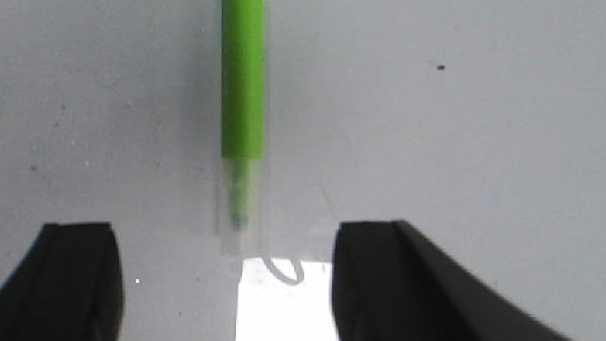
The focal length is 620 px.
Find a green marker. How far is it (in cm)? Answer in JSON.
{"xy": [242, 53], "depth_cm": 24.2}
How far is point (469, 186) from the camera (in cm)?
24.5
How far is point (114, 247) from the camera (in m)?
0.11
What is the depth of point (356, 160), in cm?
24.4
